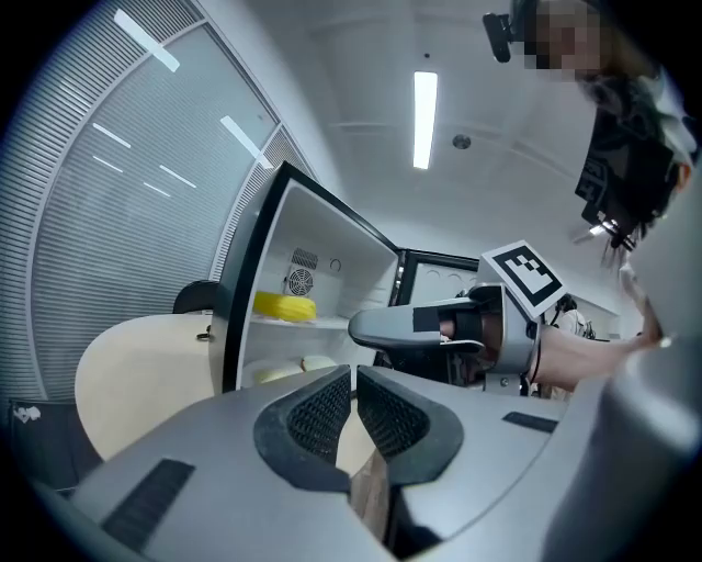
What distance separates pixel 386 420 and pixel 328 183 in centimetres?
259.2

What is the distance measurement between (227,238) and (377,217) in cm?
247.5

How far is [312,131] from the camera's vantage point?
61.43 inches

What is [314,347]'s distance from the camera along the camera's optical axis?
1.760 ft

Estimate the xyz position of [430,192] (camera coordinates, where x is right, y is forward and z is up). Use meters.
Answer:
(1.447, 2.672, 1.616)

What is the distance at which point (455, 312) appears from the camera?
0.109 metres

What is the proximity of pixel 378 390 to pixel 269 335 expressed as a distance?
1.380 ft

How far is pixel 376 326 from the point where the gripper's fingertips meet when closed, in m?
0.023

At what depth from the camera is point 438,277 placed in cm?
42.7

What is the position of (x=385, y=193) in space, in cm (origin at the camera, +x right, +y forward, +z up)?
(64.4, 291.6, 165.6)

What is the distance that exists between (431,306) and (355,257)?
471mm

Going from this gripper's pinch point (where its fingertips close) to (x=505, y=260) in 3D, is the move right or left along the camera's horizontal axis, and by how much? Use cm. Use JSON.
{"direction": "right", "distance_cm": 11.9}

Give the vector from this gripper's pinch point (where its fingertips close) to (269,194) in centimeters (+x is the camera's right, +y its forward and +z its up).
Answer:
(-12.9, 10.2, 17.9)

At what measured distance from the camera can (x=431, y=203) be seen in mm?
2654

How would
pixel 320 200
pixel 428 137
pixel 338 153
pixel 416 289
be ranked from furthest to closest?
1. pixel 338 153
2. pixel 428 137
3. pixel 416 289
4. pixel 320 200

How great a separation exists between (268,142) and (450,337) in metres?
1.769

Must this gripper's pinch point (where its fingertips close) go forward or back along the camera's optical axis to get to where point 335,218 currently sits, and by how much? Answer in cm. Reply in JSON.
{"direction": "forward", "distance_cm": 21.9}

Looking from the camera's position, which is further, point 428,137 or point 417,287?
point 428,137

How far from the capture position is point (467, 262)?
1.295ft

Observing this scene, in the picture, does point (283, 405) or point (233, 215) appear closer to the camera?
point (283, 405)

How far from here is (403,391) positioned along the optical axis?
0.068 m

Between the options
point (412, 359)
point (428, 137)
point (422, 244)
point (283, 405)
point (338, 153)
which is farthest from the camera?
point (422, 244)

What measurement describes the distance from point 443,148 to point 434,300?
2.854m

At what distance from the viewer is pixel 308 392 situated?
0.070 meters

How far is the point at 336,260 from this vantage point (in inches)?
22.93

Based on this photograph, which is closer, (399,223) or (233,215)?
(233,215)

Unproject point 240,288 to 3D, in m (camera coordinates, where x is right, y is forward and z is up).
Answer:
(-0.152, 0.202, -0.011)
